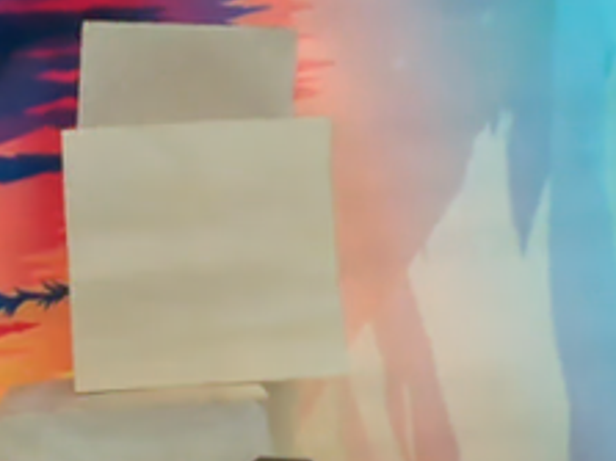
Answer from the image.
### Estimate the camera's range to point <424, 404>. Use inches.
16.2

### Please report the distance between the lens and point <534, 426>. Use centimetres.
41.8

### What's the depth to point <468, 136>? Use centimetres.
41.3

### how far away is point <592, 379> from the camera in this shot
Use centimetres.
42.1

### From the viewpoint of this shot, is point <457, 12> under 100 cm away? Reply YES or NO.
YES

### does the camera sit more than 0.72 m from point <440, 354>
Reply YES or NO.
NO

